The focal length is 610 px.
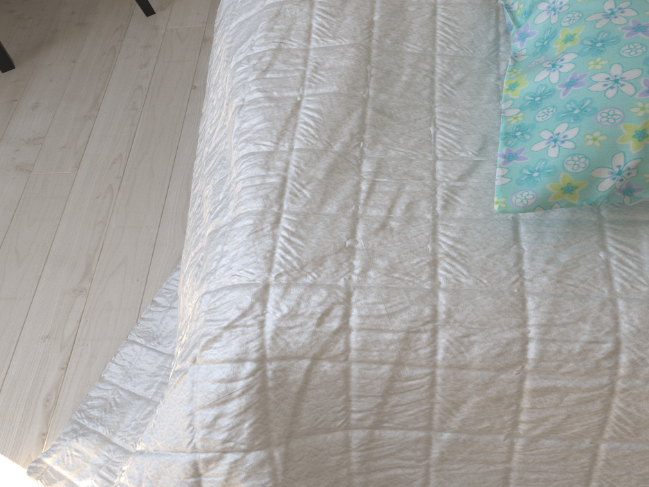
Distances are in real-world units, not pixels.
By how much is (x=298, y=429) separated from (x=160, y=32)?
1.32m

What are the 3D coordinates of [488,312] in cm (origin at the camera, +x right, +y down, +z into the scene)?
(15, 6, 57)

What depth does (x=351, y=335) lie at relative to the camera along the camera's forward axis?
1.93 feet

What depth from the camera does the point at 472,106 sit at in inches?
28.2

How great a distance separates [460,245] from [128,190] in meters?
0.93

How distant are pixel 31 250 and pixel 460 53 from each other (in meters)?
0.98

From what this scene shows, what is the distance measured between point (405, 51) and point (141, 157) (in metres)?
0.82

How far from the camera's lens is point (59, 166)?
139 cm

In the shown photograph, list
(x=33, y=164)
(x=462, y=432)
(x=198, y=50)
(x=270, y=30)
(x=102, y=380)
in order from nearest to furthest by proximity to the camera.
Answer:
(x=462, y=432)
(x=270, y=30)
(x=102, y=380)
(x=33, y=164)
(x=198, y=50)

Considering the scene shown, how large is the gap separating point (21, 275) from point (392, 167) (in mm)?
912

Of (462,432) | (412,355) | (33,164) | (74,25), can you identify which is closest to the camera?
(412,355)

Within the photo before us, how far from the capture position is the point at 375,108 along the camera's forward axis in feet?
2.32

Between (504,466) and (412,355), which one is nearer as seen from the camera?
(412,355)

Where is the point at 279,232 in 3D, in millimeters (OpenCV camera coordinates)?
(-47, -11, 638)

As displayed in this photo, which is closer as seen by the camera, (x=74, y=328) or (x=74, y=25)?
(x=74, y=328)

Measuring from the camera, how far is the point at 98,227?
4.24 ft

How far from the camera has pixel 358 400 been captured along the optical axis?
0.62 metres

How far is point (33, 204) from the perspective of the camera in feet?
4.40

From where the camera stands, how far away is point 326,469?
63 cm

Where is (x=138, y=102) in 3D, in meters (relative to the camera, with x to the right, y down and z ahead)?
(-0.46, -0.35, 1.48)

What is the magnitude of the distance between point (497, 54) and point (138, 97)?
1015 millimetres

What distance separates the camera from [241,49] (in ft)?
2.63

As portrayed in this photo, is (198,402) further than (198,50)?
No
